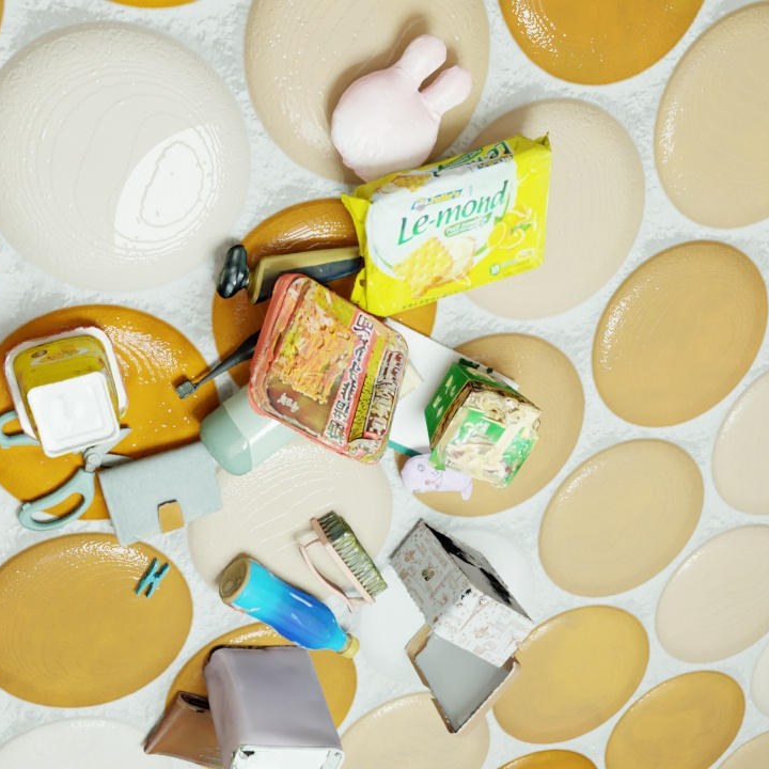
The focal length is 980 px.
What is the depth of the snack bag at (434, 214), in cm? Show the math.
Edge pixels: (352, 299), (547, 137)
True size across the line of sight ≈ 27.9 cm
Size in pixels = √((547 − 352)² + (299 − 137)²) = 254 px
Distance = focal length × true size ÷ size in pixels = 980 × 27.9 ÷ 254 = 107.6 cm
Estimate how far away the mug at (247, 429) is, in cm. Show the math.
Edge pixels: (223, 468), (277, 421)
True size across the line of sight ≈ 8.4 cm
Size in pixels = √((277 − 223)² + (468 − 421)²) = 72 px
Distance = focal length × true size ÷ size in pixels = 980 × 8.4 ÷ 72 = 114.3 cm
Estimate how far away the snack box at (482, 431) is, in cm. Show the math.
Edge pixels: (430, 401), (527, 456)
True size across the line of sight ≈ 13.6 cm
Size in pixels = √((527 − 430)² + (456 − 401)²) = 112 px
Distance = focal length × true size ÷ size in pixels = 980 × 13.6 ÷ 112 = 119.0 cm
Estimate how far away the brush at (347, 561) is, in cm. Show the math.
Edge pixels: (311, 518), (369, 604)
True size across the line of sight ≈ 13.5 cm
Size in pixels = √((369 − 311)² + (604 − 518)²) = 104 px
Distance = focal length × true size ÷ size in pixels = 980 × 13.5 ÷ 104 = 127.2 cm
